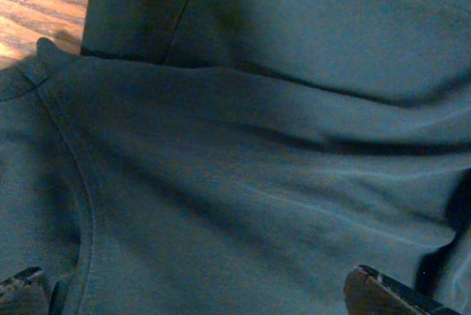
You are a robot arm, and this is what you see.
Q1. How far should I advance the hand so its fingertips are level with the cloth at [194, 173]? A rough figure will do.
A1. 4in

